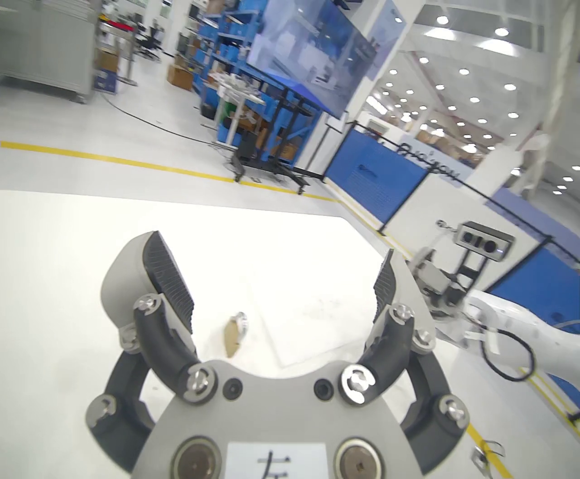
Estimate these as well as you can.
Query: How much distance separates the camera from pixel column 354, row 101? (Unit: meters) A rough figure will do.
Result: 3.3
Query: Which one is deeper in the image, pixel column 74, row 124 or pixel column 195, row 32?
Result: pixel column 195, row 32
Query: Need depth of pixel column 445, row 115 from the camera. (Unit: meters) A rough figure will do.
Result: 5.5
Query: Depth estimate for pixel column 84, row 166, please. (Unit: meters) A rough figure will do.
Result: 1.5
